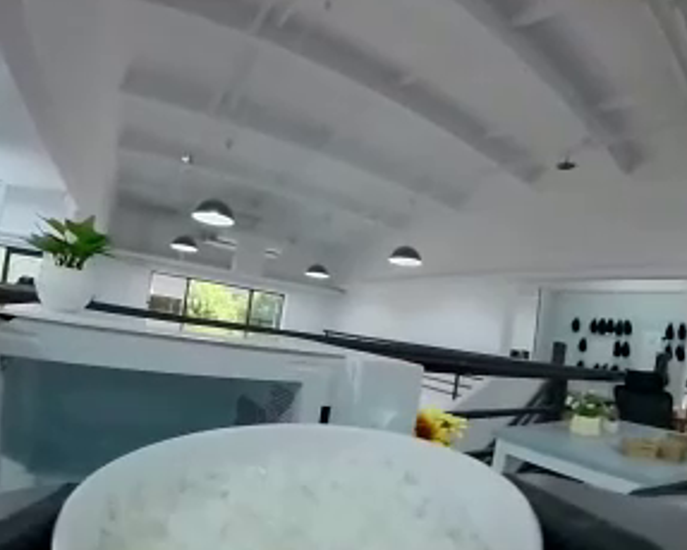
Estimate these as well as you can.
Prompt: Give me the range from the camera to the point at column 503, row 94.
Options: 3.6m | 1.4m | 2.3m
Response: 3.6m

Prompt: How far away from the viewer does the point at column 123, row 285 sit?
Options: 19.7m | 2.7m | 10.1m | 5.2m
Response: 5.2m

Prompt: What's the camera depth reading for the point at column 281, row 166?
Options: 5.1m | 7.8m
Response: 5.1m

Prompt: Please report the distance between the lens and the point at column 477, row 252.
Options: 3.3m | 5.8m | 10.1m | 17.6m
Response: 5.8m

